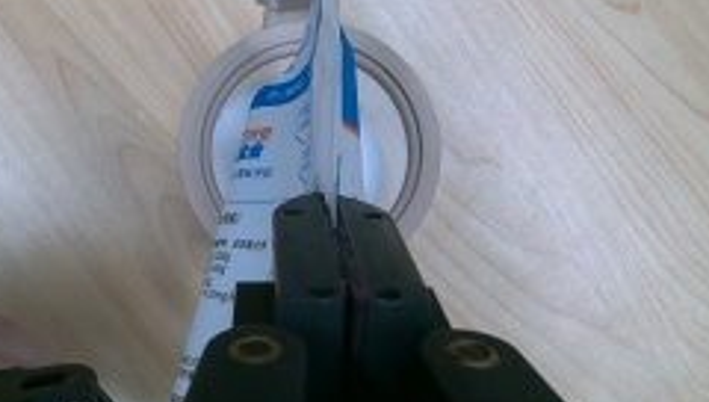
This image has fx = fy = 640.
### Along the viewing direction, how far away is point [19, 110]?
Around 27 centimeters.

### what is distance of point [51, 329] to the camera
Maybe 27 centimeters.

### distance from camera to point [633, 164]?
About 31 centimeters.

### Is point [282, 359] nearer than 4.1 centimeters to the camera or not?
no

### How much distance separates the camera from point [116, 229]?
Looks like 27 centimeters.

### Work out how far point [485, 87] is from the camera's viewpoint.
About 30 centimeters.

